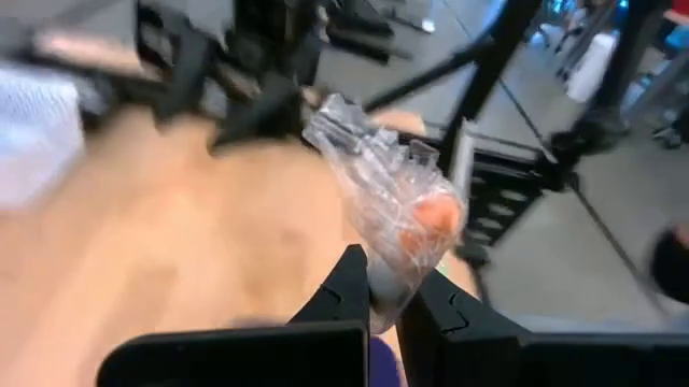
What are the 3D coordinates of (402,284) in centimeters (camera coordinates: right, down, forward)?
(1.3, 2.0, 8.0)

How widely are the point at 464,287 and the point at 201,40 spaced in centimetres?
41.7

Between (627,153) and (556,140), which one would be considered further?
(627,153)

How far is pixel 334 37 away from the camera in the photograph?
33.44 inches

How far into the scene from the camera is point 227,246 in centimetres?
41.4

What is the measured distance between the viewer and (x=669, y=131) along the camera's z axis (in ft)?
11.305

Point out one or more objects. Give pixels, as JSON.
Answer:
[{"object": "wrapped orange-pink toothbrush", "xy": [404, 215]}]

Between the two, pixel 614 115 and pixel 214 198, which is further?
pixel 614 115

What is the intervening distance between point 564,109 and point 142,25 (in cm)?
404.9

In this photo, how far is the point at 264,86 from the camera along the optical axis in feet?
0.865

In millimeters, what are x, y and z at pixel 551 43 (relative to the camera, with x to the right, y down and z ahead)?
(2552, -1918, 4312)

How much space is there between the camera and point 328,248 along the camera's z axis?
0.452 meters

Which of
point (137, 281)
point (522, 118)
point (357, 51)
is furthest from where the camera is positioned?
point (522, 118)

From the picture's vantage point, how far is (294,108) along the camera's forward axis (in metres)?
0.266

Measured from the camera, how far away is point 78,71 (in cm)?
51.7

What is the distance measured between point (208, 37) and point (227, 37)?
1.03 inches

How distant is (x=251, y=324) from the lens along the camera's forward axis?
357 millimetres

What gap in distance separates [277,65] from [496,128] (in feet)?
9.412
